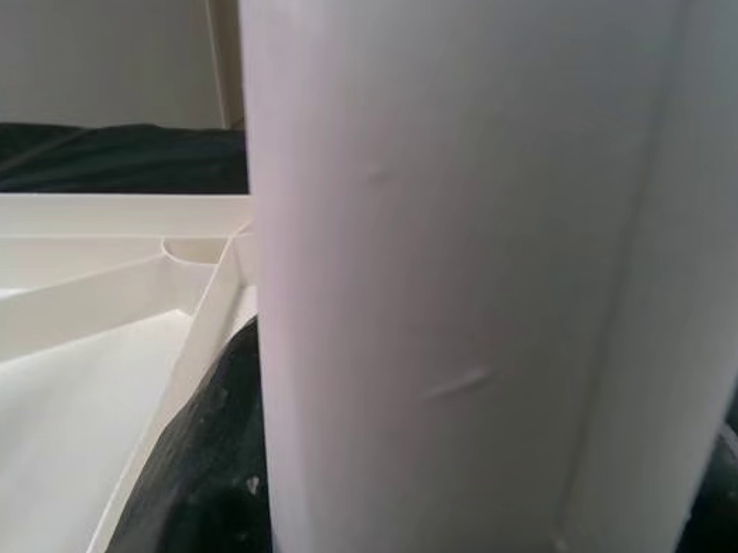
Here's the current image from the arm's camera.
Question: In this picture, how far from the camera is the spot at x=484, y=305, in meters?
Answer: 0.050 m

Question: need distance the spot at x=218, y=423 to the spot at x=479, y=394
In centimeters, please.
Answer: 3.0 cm

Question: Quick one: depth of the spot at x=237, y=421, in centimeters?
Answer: 6.5 cm

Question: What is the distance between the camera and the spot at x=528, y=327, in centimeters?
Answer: 5.1 cm

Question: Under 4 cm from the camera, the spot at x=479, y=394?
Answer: no

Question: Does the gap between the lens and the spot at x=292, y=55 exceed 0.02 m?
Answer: yes

